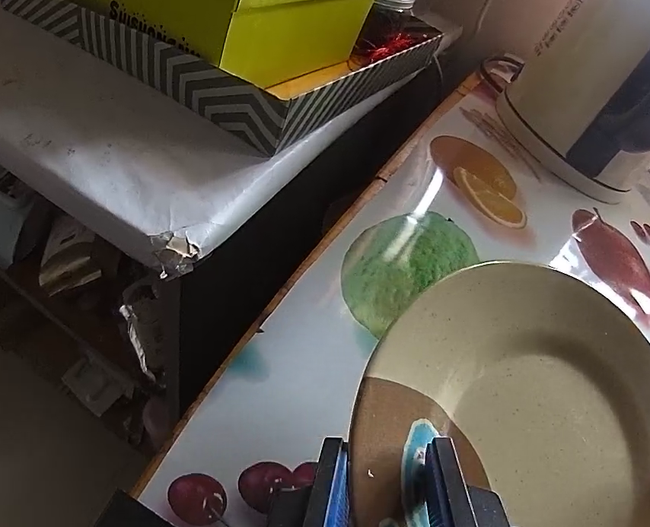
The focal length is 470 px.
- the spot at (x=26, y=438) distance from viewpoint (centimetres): 64.4
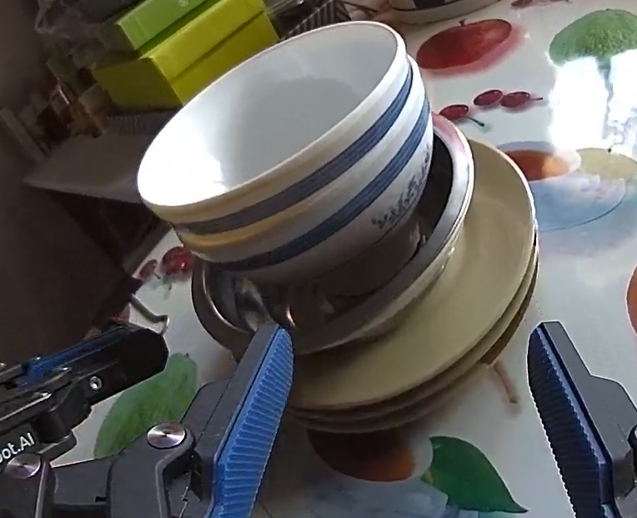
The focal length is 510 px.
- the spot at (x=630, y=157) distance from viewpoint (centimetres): 21.4
